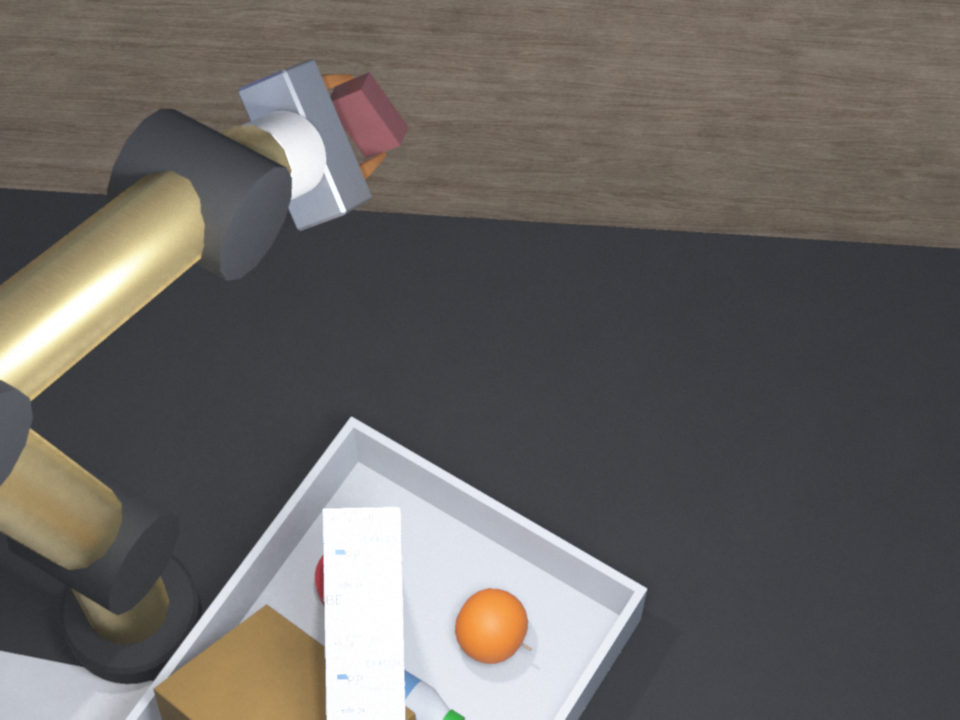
Could you work out the distance between the block at [368, 115] and pixel [711, 657] in m? 0.55 m.
How far is pixel [111, 674] from me, looking through this camera in m? 1.58 m.
What's the distance from my viewpoint to the block at [368, 115] in m? 1.53 m.
Pixel [693, 71] is how far from the camera in m? 2.66 m.
Could you tell me how far apart pixel [419, 703] and pixel [147, 705] really are in m? 0.22 m.
What's the straight distance from pixel [111, 674] over to pixel [693, 71] in m? 1.42 m.
